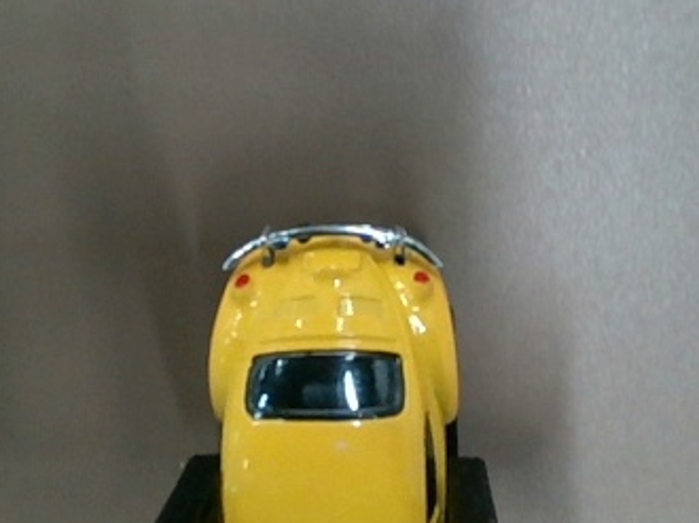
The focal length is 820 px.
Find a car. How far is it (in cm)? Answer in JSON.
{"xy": [331, 394], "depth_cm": 13.0}
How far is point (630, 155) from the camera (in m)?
0.157
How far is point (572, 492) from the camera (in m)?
0.166
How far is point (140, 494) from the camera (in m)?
0.169
